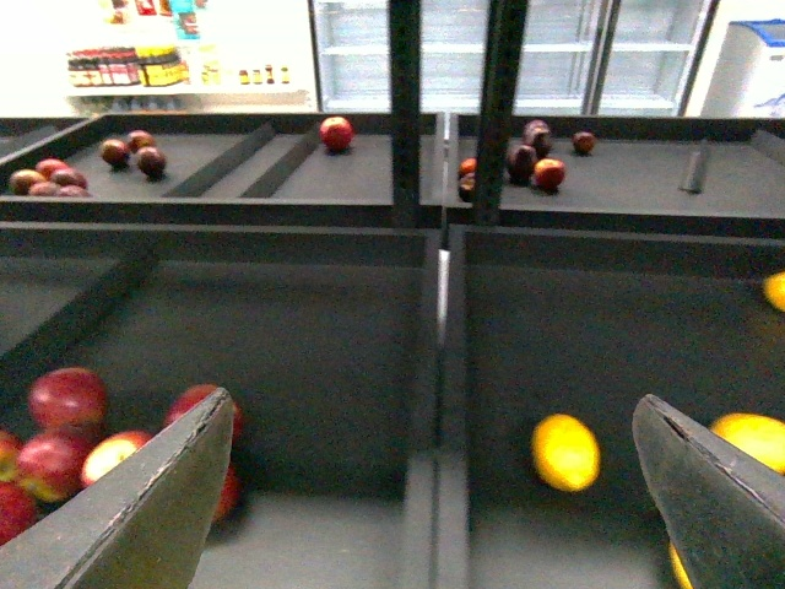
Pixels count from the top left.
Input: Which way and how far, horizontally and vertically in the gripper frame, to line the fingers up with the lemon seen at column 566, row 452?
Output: 16.4 cm to the right, 30.5 cm down
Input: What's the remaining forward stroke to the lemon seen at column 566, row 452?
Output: 27.0 cm
